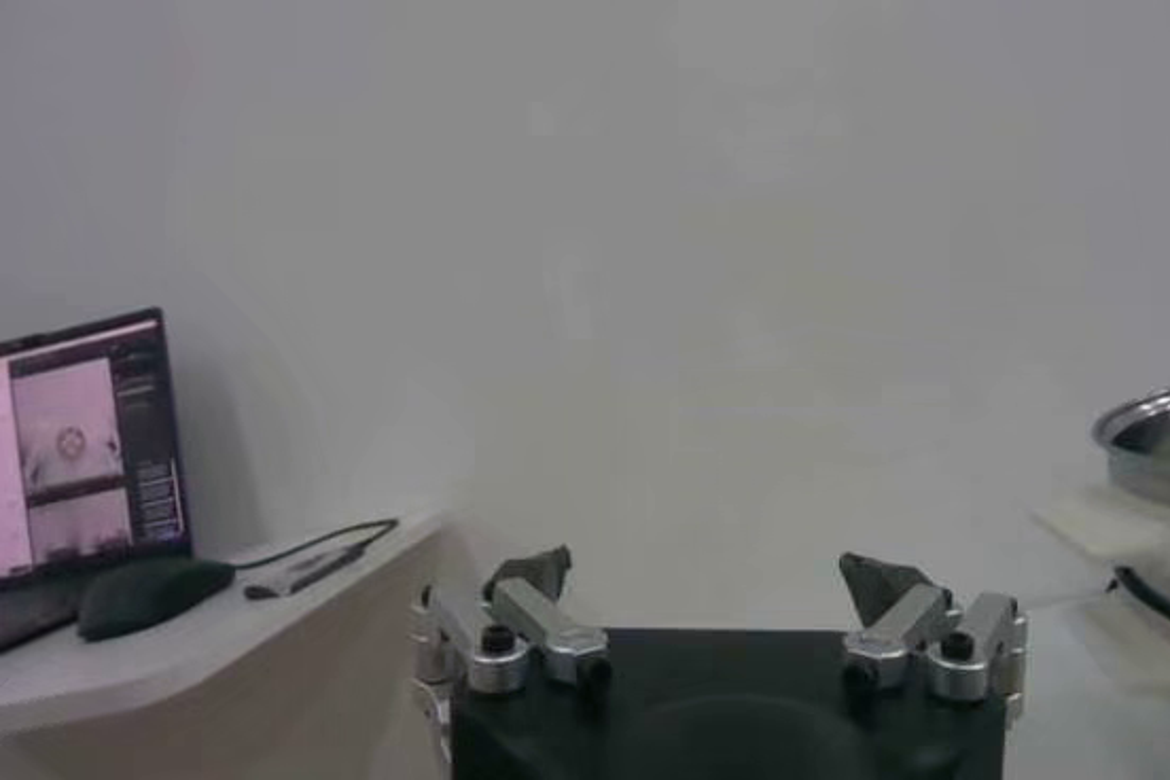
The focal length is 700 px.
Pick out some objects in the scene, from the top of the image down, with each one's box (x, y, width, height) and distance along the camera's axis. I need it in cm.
black laptop: [0, 309, 191, 342], 66.1 cm
black computer mouse: [78, 557, 157, 85], 47.1 cm

